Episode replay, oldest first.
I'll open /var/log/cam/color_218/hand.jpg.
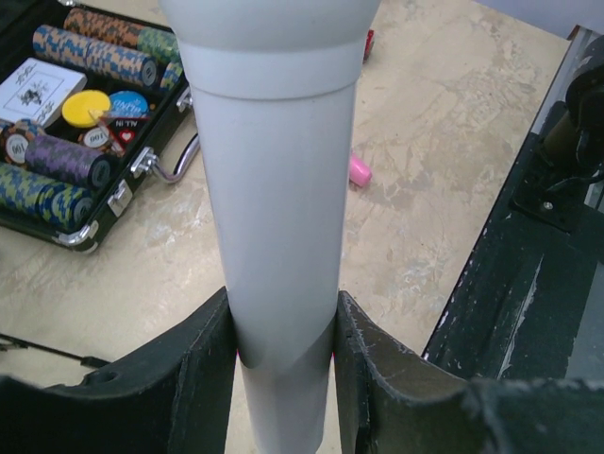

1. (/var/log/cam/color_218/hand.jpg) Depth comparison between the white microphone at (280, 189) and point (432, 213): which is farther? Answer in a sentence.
Point (432, 213) sits farther back.
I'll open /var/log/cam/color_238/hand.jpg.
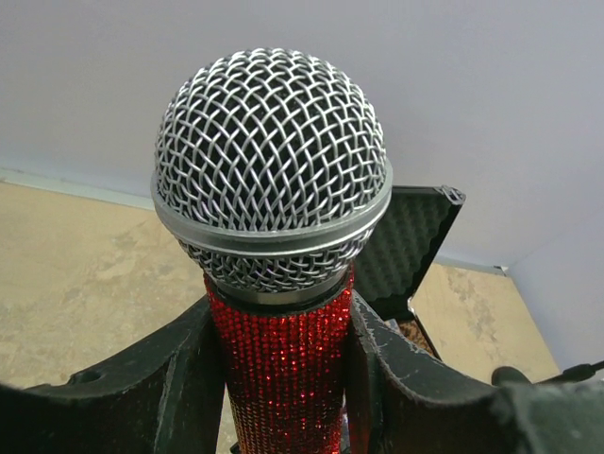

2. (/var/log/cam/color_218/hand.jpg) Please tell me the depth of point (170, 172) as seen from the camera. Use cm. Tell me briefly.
43.1 centimetres, roughly.
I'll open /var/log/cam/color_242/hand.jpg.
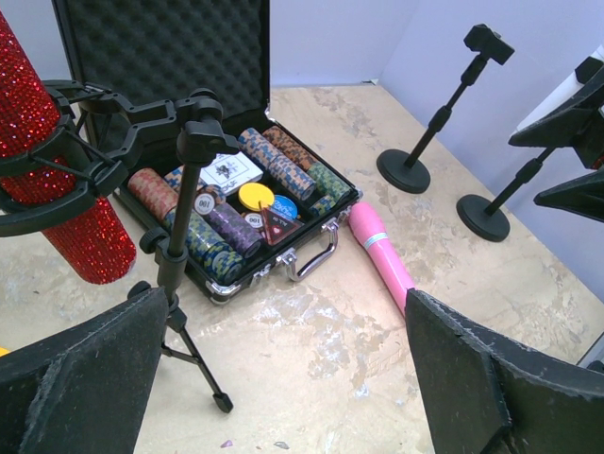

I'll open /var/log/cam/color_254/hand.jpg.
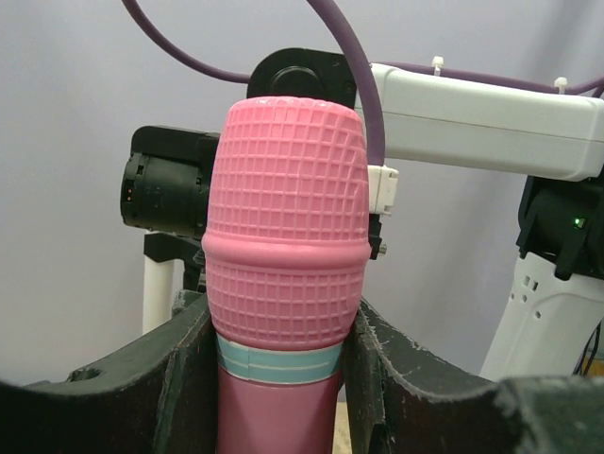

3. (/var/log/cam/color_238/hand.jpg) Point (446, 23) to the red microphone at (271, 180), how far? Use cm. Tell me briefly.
roughly 50.7 centimetres
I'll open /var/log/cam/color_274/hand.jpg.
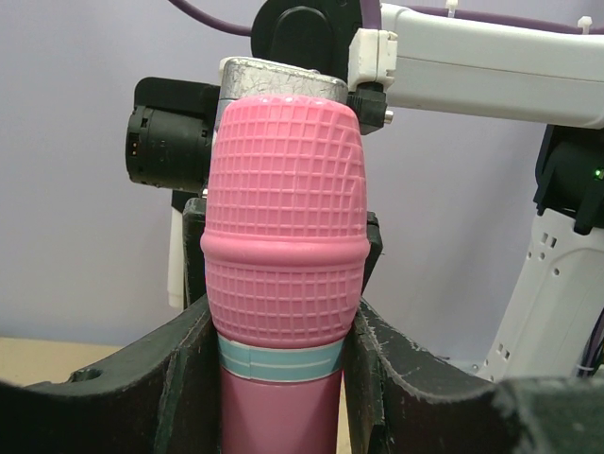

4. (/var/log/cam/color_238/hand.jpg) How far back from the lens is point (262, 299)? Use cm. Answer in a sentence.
I'd estimate 8.7 centimetres.
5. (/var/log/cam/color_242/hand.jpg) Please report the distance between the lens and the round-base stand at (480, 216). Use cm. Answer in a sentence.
The round-base stand at (480, 216) sits about 74.9 centimetres away.
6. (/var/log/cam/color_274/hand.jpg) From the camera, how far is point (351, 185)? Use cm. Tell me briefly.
About 10.2 centimetres.
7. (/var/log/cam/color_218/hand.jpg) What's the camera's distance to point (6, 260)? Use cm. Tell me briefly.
36.9 centimetres or so.
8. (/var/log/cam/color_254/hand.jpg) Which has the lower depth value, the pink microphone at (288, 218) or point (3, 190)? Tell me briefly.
the pink microphone at (288, 218)
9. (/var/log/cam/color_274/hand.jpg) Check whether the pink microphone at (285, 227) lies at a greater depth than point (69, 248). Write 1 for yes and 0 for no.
0
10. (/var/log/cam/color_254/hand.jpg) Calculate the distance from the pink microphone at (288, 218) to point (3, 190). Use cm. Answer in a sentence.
I'd say 67.1 centimetres.
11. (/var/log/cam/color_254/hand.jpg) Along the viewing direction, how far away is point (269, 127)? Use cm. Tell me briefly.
Depth: 9.7 centimetres.
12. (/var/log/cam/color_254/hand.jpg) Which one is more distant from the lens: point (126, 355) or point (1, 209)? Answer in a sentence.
That would be point (1, 209).
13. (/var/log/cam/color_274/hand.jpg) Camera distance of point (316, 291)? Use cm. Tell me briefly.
Depth: 9.8 centimetres.
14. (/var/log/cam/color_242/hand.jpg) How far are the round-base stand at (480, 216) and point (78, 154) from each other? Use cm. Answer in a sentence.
My estimate is 71.2 centimetres.
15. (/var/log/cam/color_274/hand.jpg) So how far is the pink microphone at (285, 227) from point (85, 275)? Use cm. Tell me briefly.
approx 68.6 centimetres
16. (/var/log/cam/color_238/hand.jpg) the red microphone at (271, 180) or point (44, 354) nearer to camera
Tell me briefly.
Looks like the red microphone at (271, 180).
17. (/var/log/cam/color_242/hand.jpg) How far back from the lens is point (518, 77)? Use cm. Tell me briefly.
Around 78.9 centimetres.
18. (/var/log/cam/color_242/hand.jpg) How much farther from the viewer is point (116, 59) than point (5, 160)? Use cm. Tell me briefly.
29.2 centimetres.
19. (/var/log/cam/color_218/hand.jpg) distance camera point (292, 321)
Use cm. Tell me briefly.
11.0 centimetres.
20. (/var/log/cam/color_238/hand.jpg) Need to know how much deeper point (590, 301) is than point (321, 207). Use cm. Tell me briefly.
Roughly 77.8 centimetres.
